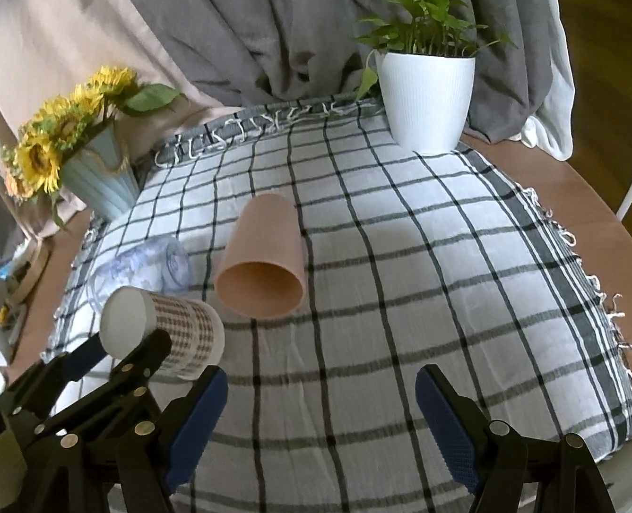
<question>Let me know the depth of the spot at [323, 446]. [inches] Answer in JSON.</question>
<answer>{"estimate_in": 7}</answer>
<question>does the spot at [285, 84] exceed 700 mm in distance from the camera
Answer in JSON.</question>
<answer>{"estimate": false}</answer>
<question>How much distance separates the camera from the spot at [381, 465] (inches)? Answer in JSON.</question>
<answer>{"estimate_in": 6}</answer>
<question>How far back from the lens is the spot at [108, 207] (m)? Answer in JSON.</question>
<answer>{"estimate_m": 0.43}</answer>
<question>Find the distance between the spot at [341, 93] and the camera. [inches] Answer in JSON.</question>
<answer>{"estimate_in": 20}</answer>
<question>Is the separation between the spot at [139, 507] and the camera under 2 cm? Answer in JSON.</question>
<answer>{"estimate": false}</answer>
